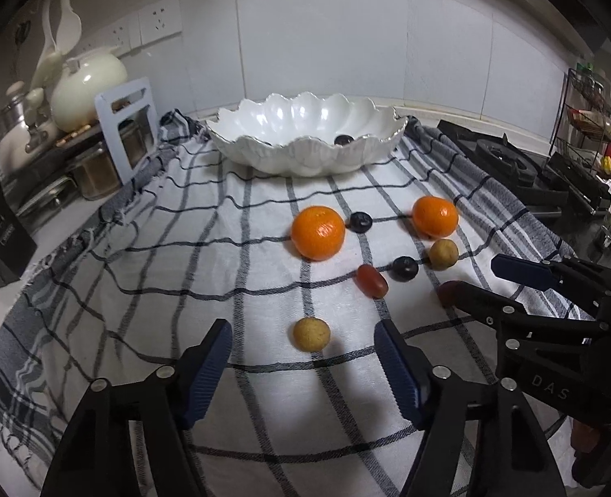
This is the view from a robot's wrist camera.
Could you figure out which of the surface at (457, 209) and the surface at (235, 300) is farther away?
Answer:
the surface at (457, 209)
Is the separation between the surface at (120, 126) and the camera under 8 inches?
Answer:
no
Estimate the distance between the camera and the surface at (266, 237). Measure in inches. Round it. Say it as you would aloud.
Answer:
nine inches
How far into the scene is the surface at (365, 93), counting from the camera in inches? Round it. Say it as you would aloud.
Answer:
eighteen inches
